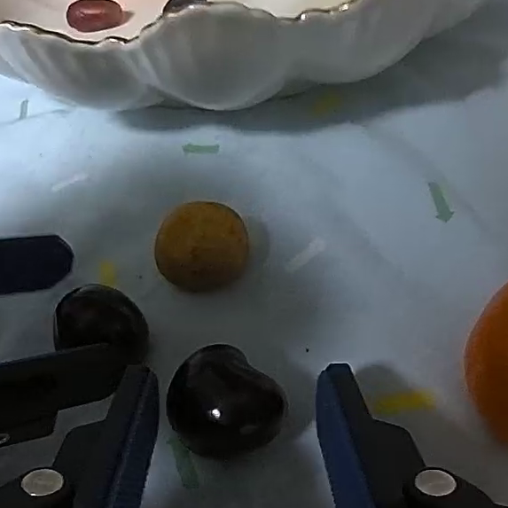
### Quick check: is the black fruit @ (226, 407) more than 10 mm wide? Reply YES or NO.
YES.

### To land on the black fruit @ (226, 407), should the scalloped white bowl @ (280, 35) move up or down on screen?
down

